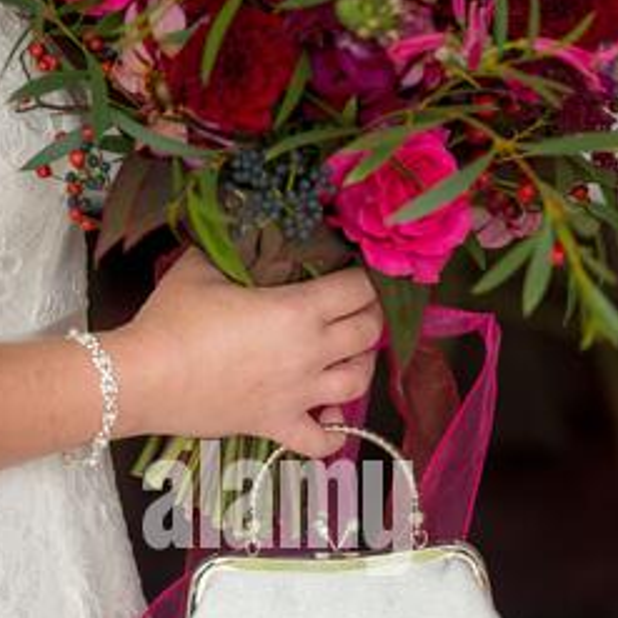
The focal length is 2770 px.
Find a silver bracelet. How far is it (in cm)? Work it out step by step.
Position in the image: (106, 396)
Endpoints: (96, 336), (96, 466)
Span in pixels = 466 - 336 = 130 px
True span ≈ 6.6 cm
Distance from the camera = focal length × true span / span in pixels = 2770 × 6.6 / 130 = 140.6 cm
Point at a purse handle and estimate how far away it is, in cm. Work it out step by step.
Position in the image: (361, 436)
Endpoints: (251, 491), (414, 479)
Span in pixels = √((414 - 251)² + (491 - 479)²) = 163 px
True span ≈ 8.4 cm
Distance from the camera = focal length × true span / span in pixels = 2770 × 8.4 / 163 = 142.7 cm
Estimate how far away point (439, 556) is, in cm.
141.0
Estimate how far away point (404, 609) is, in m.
1.40
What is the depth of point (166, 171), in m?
1.33
